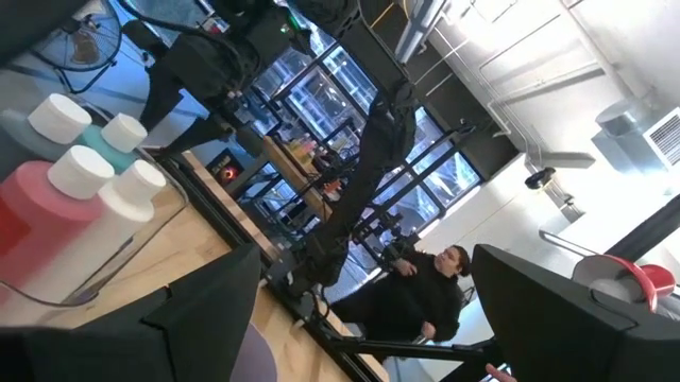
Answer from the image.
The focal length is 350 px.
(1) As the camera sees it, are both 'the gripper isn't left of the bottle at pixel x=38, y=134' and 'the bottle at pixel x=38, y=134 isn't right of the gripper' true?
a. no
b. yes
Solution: b
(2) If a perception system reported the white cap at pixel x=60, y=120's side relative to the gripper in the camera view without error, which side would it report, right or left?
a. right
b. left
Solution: b
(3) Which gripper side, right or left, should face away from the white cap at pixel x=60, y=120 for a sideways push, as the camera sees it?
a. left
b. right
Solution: b
